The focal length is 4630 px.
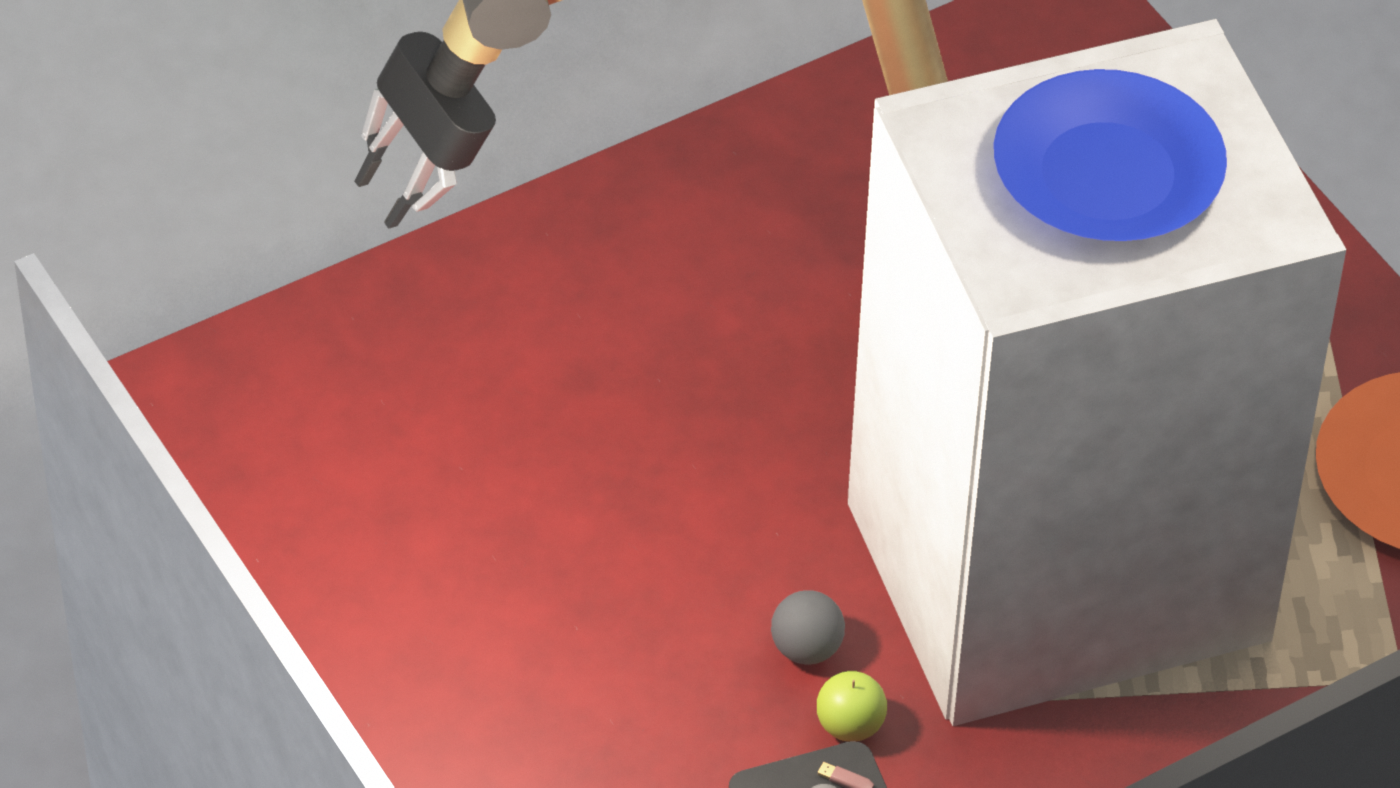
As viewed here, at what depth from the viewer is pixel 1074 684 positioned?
4159mm

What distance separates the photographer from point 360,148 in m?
5.767

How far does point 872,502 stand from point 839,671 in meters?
0.159

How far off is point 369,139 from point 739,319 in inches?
17.07

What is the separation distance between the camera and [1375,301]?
447.8cm

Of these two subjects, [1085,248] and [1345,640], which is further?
[1345,640]

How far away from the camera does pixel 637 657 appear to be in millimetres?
4189

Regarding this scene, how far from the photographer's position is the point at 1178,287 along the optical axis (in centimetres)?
377.0

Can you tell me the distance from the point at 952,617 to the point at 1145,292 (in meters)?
0.418

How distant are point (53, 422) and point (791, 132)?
79.4 centimetres

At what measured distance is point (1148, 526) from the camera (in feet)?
13.151

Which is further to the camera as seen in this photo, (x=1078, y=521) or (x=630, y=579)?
(x=630, y=579)

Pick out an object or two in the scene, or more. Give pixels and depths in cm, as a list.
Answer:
- USB stick (844, 777): 399.4 cm
- ball (808, 627): 413.9 cm

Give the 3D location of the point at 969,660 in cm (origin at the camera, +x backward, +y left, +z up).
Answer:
(-407.4, -23.7, -23.5)

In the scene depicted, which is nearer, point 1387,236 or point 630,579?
point 630,579

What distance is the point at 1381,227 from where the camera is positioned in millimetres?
5713

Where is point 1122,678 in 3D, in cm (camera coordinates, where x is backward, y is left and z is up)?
(-417.8, -38.1, -25.7)

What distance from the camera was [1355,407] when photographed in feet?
14.346
